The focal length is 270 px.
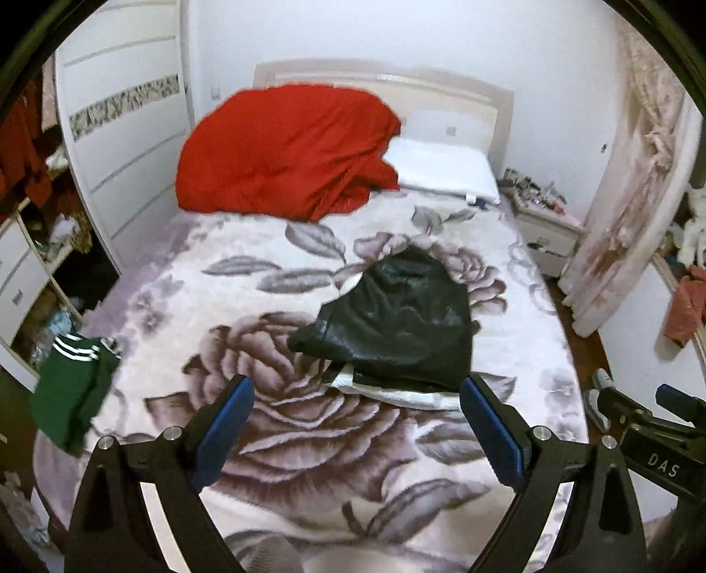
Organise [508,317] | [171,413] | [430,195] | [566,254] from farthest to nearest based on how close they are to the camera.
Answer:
1. [566,254]
2. [430,195]
3. [508,317]
4. [171,413]

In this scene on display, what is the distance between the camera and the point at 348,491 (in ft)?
1.149

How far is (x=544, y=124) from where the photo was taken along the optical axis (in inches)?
38.62

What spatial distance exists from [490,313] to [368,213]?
1.680 feet

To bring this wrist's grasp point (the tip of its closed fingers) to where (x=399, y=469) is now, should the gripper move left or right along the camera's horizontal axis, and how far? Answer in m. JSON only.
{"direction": "right", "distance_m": 0.075}

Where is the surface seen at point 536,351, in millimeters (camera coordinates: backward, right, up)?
(-553, 451, -133)

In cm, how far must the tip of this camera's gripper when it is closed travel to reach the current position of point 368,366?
28.0

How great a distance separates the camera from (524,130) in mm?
1045

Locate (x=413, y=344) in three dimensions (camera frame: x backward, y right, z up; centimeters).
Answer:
(-41.3, 9.2, -7.4)

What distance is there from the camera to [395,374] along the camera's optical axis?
403 millimetres

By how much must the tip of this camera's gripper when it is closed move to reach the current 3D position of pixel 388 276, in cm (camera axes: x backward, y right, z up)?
(-33.9, 5.9, 7.1)

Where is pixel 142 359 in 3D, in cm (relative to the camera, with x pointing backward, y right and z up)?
(-47.2, -49.3, -14.3)

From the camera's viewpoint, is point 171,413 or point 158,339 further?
point 158,339

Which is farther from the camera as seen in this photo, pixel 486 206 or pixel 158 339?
pixel 486 206

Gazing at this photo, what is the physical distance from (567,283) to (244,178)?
1.726 m

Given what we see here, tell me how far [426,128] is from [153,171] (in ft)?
4.931

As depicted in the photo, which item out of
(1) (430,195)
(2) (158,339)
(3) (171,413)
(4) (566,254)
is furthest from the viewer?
(4) (566,254)

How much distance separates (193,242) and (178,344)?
40.2 cm

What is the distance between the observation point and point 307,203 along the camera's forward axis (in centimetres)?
80.3

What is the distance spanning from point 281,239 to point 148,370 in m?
0.516

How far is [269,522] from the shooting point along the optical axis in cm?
29.5

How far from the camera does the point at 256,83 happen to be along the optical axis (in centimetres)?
104.1

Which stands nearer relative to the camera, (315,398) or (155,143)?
(315,398)

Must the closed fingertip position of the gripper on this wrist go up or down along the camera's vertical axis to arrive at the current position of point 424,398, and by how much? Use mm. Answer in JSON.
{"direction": "down", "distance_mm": 138}

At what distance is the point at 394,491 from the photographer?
1.156 feet

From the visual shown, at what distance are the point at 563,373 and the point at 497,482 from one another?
13.34 inches

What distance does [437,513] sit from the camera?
0.322 metres
